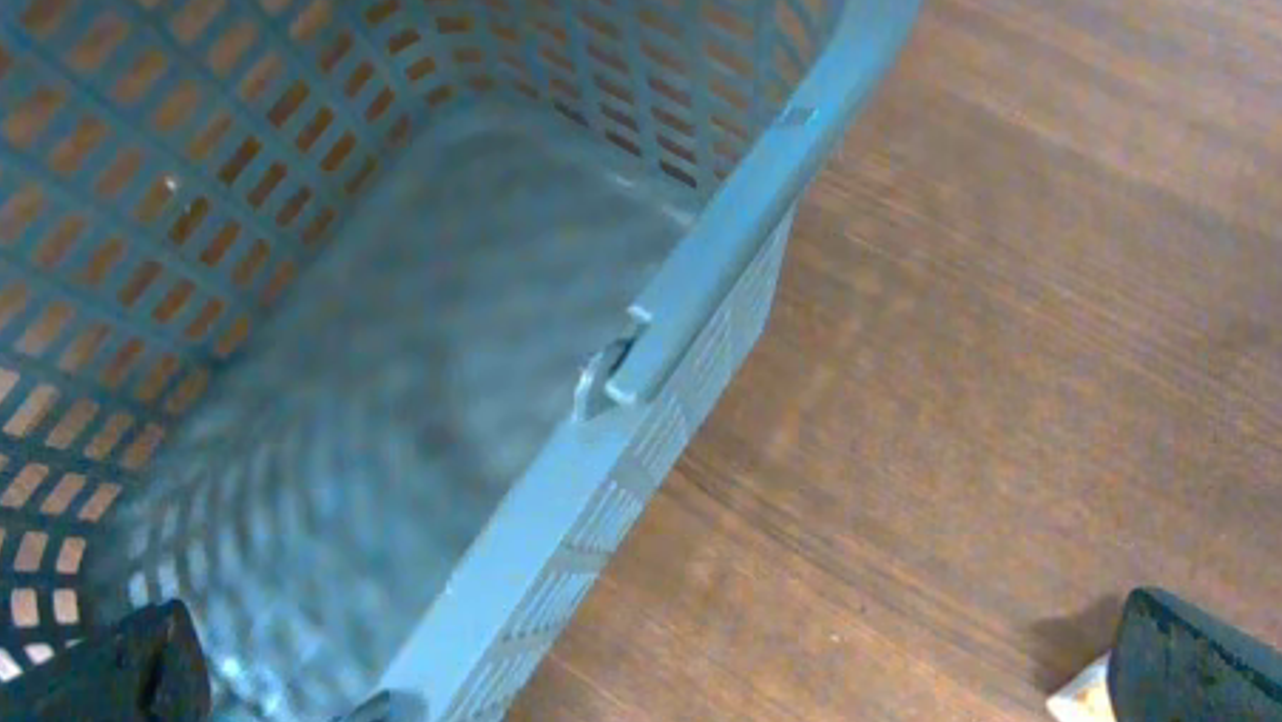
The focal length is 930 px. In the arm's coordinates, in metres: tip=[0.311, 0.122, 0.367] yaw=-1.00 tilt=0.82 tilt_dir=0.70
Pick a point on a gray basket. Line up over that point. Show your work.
Gray basket: at (305, 120)
Going straight down, the gripper lands at: (771, 660)
Error right in the image ≈ -0.219 m
Error up in the image ≈ 0.251 m
Image right, in the arm's axes = (cos(yaw), sin(yaw)) = (cos(-1.00), sin(-1.00)) = (0.540, -0.841)
Image up, in the arm's axes = (-sin(yaw), cos(yaw)) = (0.841, 0.540)
Move = error right × image right + error up × image up = -0.219 × (0.540, -0.841) + 0.251 × (0.841, 0.540) = (0.093, 0.320) m
New position = tip + move = (0.311, 0.122) + (0.093, 0.320) = (0.404, 0.442) m
Length of the move = √(0.093² + 0.320²) = 0.333 m
Lined up before the move (within 0.02 m)? 0.333 ≥ 0.02, so no
